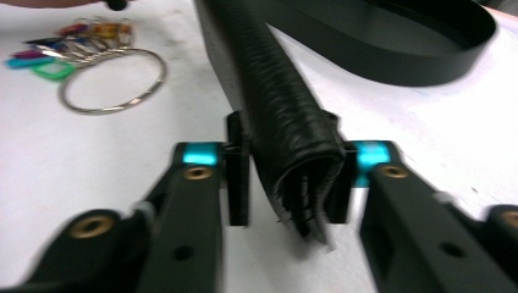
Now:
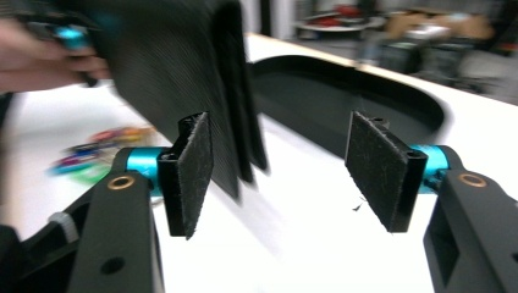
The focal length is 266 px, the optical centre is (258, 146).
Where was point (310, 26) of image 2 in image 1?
out of view
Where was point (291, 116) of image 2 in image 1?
[294, 18]
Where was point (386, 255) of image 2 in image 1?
hidden
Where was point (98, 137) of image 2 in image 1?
[65, 31]
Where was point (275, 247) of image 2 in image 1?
hidden
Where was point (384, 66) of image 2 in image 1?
out of view
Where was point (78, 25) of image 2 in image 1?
out of view
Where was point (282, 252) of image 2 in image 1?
hidden
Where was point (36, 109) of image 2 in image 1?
out of view
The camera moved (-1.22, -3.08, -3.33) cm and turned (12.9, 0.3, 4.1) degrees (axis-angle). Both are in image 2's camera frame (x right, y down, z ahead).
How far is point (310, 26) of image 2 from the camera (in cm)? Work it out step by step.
Same point in image 1: out of view, so can't triangulate
Depth ≈ 282.1 cm
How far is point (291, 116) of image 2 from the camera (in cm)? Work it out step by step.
Same point in image 1: (294, 18)
Lens distortion: small
Without the rotation = (294, 18) rotated by (-12.9, -0.3, -4.1) degrees = (283, 84)
Disparity in y = 84 - 116 = -32 px
Pixels from centre = 84 - 146 = -62 px
Depth = (focal length × move down - pixels from centre × move ahead) / disparity = (266 × (-3.08) - (-62) × (-3.33)) / (-32) = (-819.28 - 206.46) / (-32) = -1025.74 / (-32) = 32.1 cm
